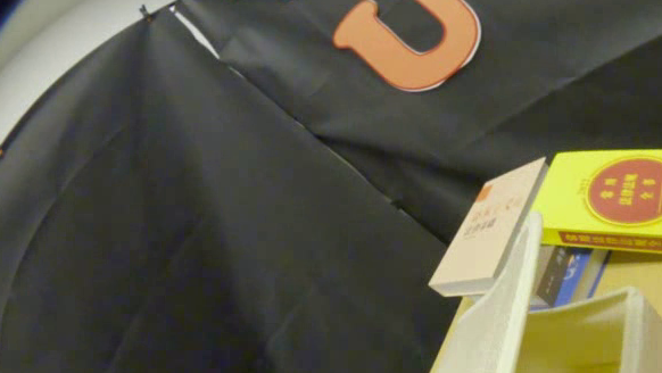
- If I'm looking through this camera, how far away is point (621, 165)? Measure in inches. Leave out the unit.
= 15.2
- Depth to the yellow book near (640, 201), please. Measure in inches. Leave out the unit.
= 12.7
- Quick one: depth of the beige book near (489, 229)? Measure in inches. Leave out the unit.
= 20.9
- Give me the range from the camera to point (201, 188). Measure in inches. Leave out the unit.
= 39.1
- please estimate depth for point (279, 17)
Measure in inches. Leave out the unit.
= 36.9
